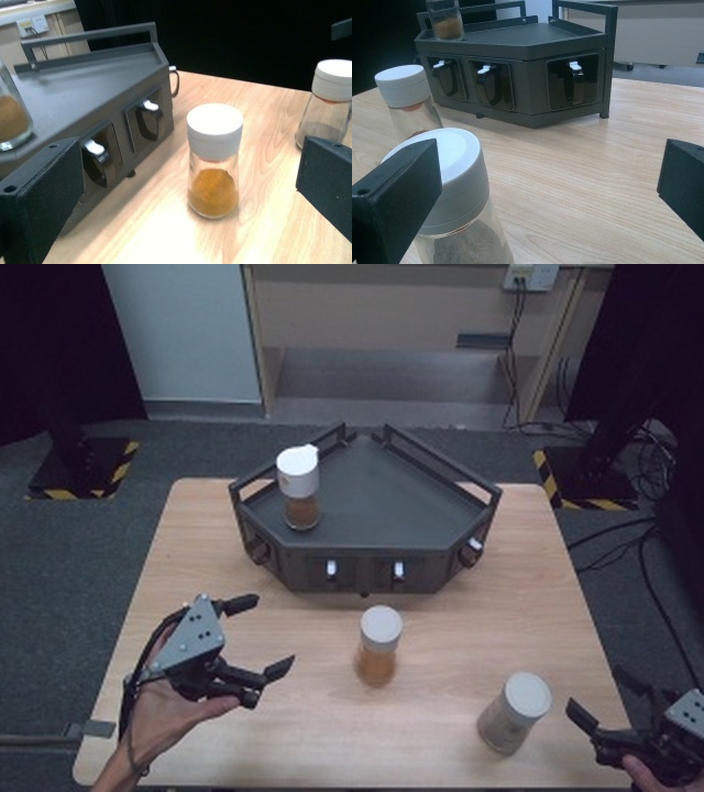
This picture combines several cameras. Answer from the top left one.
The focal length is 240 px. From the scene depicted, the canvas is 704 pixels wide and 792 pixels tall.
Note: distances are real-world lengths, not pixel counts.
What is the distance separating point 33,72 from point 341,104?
1.710ft

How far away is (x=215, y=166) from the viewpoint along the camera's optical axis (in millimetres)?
280

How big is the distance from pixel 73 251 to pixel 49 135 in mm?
165

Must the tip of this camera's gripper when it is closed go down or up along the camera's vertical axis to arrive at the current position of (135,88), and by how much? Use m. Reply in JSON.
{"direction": "up", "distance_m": 0.069}

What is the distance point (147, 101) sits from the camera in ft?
1.18

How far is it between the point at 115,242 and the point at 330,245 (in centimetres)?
27.2

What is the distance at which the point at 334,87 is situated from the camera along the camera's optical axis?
33.1 centimetres

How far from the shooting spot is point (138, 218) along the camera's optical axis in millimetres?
344

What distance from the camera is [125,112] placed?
328 millimetres

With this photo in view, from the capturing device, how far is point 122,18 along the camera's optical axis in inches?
57.62

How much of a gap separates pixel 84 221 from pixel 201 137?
22.2 cm

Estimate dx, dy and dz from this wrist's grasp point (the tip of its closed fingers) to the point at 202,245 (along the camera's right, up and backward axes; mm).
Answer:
(31, -139, -194)

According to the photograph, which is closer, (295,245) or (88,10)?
(295,245)

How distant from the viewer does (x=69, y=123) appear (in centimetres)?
26.0

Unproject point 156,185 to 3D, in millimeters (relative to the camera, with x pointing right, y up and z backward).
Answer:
(-32, -88, -395)

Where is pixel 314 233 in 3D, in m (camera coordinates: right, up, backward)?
(0.179, -0.132, -0.316)

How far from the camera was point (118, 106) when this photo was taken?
314 millimetres

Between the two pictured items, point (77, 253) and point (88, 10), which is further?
point (88, 10)

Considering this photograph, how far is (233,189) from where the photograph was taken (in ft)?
1.00

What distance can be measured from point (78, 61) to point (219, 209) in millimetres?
374

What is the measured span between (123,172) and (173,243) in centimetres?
13.4

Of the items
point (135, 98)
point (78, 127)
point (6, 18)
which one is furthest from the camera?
point (6, 18)

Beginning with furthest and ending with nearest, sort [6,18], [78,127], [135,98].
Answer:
[6,18] > [135,98] > [78,127]

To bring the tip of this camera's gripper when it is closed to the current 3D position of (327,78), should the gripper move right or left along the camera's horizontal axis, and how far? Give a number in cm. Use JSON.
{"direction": "right", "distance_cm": 20.1}

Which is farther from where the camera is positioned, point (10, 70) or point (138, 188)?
point (10, 70)

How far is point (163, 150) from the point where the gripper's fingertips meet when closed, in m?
0.35

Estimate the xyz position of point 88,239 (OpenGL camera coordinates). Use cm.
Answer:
(-11.9, -14.6, -31.8)
